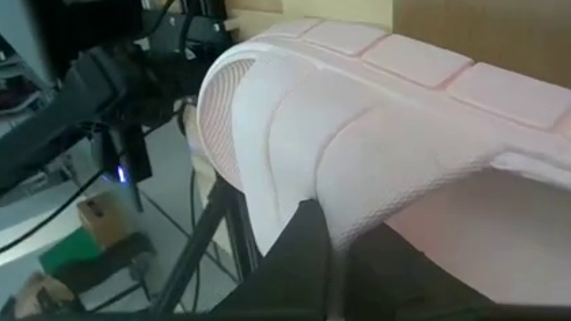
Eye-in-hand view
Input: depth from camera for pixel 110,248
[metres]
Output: From the lens, pixel 110,248 is about 4.256 metres away.
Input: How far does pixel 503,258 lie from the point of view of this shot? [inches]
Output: From where the picture was taken, pixel 503,258 is about 5.5 inches away.
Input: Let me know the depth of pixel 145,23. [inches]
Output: From the lens, pixel 145,23 is about 23.7 inches away.
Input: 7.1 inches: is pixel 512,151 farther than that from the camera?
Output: nope
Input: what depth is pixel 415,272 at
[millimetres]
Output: The estimated depth of pixel 415,272 from the camera is 70 millimetres.
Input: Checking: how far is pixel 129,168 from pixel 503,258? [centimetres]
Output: A string stretched from pixel 129,168 to pixel 503,258 would measure 83.7 centimetres.
